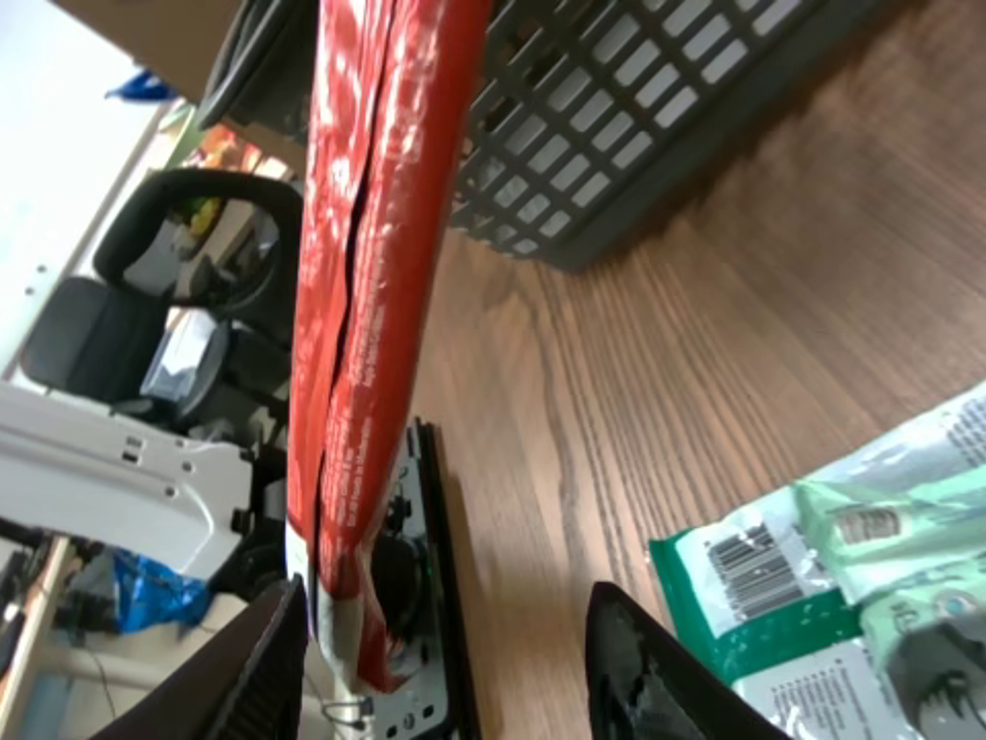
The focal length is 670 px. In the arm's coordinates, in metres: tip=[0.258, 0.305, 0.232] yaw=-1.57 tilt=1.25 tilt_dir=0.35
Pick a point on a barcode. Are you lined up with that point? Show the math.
Barcode: at (750, 566)
Spot straight below the gripper: (443, 613)
Offset right in the image ≈ -0.044 m, ignoring height (the point only appears right of the landing spot because of the viewpoint)
Offset up in the image ≈ 0.086 m
Image right, in the arm's axes = (cos(yaw), sin(yaw)) = (cos(-1.57), sin(-1.57)) = (0.001, -1.000)
Image up, in the arm's axes = (-sin(yaw), cos(yaw)) = (1.000, 0.001)
Move = offset right * image right + offset up * image up = -0.044 * (0.001, -1.000) + 0.086 * (1.000, 0.001) = (0.086, 0.044) m
Target = tip + move = (0.258, 0.305) + (0.086, 0.044) = (0.344, 0.349) m
Length of the move = sqrt(0.086^2 + 0.044^2) = 0.097 m
Lined up (within 0.02 m)? 0.097 >= 0.02, so no
